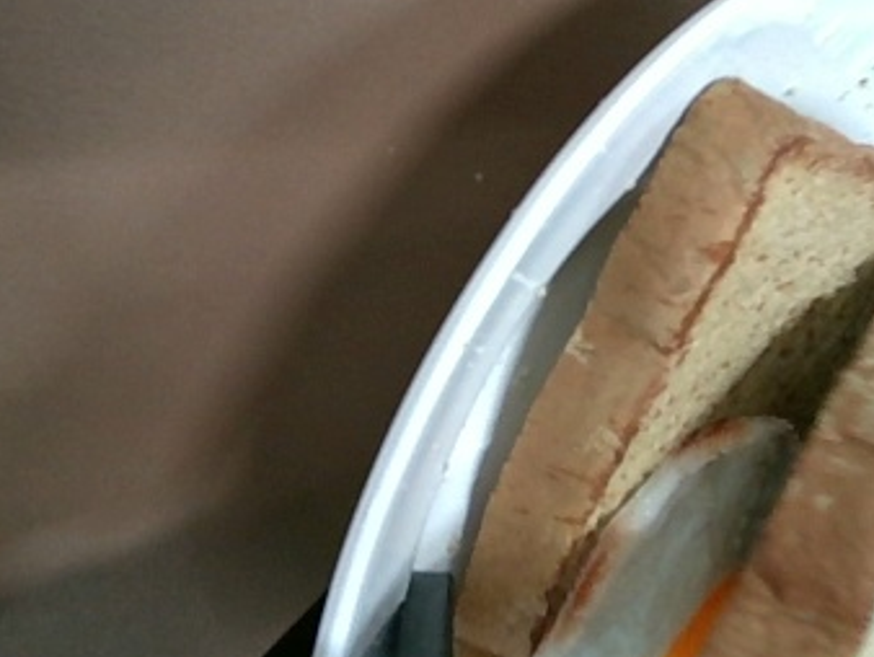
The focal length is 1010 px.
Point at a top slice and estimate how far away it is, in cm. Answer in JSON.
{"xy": [769, 221], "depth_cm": 13.9}
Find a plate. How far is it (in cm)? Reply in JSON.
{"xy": [872, 32], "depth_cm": 16.3}
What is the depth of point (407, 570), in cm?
14.2
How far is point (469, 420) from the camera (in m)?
0.150
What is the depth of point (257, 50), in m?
0.117
